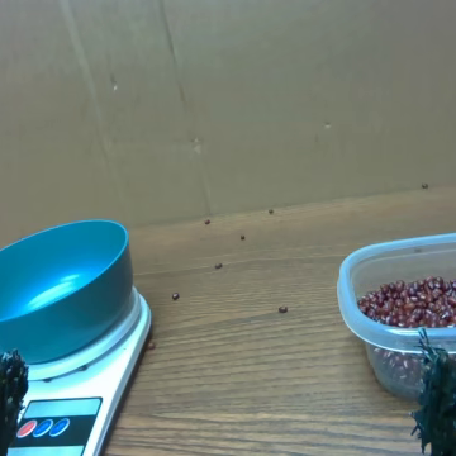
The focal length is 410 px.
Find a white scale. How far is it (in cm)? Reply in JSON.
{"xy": [76, 384], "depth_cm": 34.1}
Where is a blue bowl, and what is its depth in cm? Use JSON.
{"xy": [15, 303], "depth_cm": 42.5}
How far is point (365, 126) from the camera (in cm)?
56.2
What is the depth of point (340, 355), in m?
0.339
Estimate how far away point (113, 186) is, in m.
0.665
